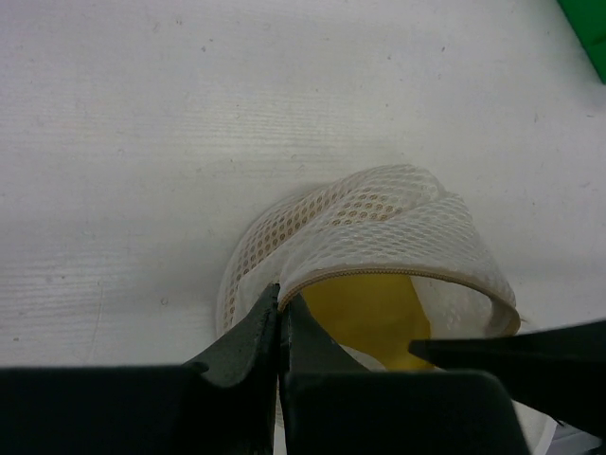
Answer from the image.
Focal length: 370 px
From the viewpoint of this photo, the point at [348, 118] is 237 millimetres away.
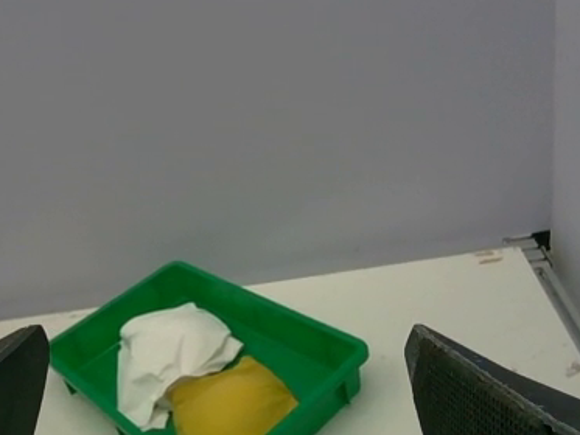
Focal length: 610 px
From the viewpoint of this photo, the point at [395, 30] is 792 millimetres away.
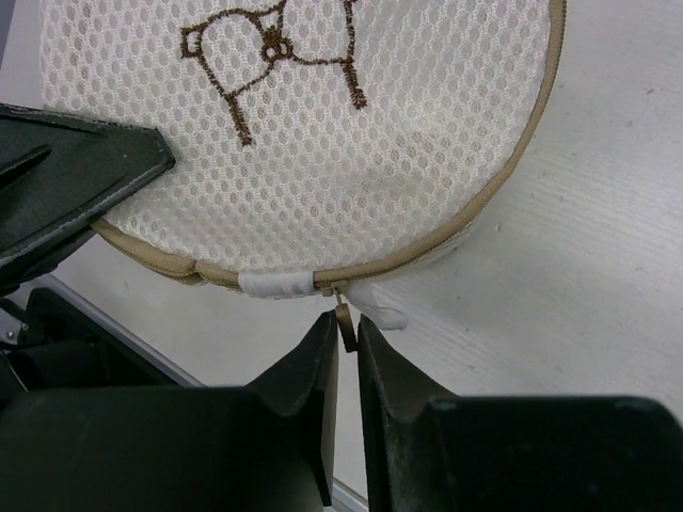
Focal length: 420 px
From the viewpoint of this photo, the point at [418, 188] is 126 millimetres away.
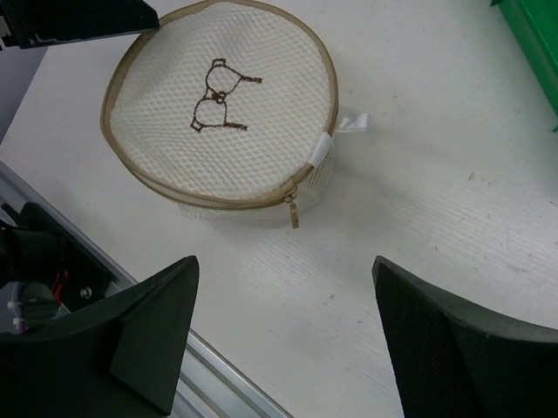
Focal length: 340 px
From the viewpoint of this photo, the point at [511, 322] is 77 millimetres away.
